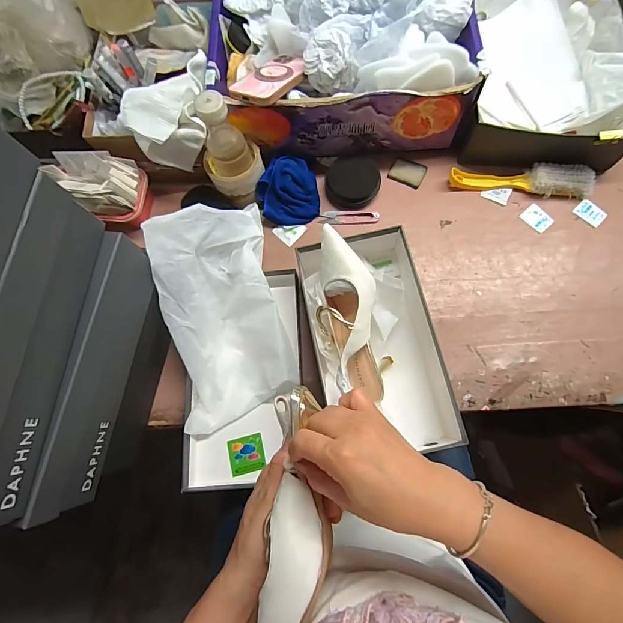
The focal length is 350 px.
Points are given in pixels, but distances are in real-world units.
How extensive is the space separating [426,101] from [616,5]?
16.19 inches

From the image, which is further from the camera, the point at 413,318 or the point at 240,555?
the point at 413,318

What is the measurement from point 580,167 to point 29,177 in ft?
2.443

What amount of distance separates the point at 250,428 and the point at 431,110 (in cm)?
54.7

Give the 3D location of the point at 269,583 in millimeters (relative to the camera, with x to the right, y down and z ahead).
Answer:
(-31, 208, 280)

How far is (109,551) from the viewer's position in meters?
1.093

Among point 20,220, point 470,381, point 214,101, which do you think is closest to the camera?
point 20,220

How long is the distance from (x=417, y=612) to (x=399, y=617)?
0.014m

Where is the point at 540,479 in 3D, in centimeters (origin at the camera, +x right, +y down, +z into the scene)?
(61.1, 44.6, 92.5)

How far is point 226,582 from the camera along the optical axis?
307mm

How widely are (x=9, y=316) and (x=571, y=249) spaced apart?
72.6 cm

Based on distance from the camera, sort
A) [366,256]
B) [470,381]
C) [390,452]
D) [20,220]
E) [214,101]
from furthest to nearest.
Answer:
[366,256] > [470,381] > [214,101] > [20,220] > [390,452]

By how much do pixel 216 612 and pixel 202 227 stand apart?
16.37 inches

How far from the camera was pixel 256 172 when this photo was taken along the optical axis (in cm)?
56.0

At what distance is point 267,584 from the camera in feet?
0.921

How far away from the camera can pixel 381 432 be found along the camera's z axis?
281 millimetres

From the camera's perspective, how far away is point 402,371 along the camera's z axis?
0.512 meters

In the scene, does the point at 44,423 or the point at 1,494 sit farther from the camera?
the point at 44,423

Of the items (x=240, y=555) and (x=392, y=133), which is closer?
(x=240, y=555)

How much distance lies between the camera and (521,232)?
566 mm

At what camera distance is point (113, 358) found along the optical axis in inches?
16.80

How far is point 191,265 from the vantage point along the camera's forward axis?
48.3 centimetres

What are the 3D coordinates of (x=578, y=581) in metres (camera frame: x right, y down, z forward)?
(0.187, 0.188, 0.244)
